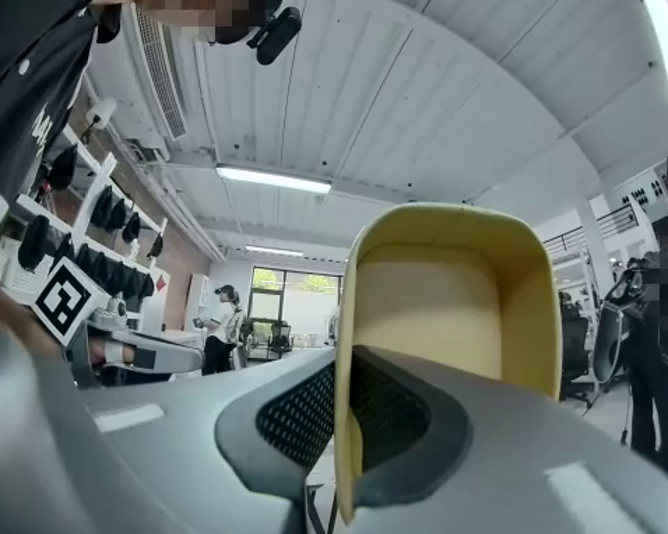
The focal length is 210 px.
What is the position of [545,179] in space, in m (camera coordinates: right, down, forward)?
(2.832, -1.115, 1.876)

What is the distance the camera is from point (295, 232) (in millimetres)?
4199

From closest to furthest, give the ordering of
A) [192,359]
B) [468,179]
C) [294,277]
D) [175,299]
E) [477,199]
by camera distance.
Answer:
1. [192,359]
2. [468,179]
3. [477,199]
4. [175,299]
5. [294,277]

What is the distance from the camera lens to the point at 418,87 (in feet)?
4.11

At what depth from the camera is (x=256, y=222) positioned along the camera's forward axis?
3925 millimetres

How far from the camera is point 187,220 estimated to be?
3.03 m

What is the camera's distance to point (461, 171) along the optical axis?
2126 millimetres

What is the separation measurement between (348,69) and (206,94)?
45.05 inches

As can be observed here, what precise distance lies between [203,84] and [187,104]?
0.52 meters

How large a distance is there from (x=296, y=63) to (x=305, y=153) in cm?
99.6

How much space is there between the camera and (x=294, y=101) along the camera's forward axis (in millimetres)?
1495

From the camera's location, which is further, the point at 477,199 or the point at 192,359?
the point at 477,199

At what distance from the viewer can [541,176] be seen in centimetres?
185.7

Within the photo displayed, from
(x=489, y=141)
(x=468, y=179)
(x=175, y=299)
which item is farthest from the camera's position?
(x=175, y=299)

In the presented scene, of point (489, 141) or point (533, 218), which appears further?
point (533, 218)

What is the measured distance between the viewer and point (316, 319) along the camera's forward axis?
5112 millimetres

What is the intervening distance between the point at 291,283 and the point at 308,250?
3.210 feet

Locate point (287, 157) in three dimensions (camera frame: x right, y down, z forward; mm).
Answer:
(-552, -1233, 2193)

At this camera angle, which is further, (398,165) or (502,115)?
(398,165)

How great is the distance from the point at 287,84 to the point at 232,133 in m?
0.85

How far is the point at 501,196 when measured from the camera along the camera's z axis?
8.066 feet

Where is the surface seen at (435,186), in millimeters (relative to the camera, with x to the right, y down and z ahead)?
(1351, -1066, 2493)

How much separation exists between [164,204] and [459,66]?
3.73m
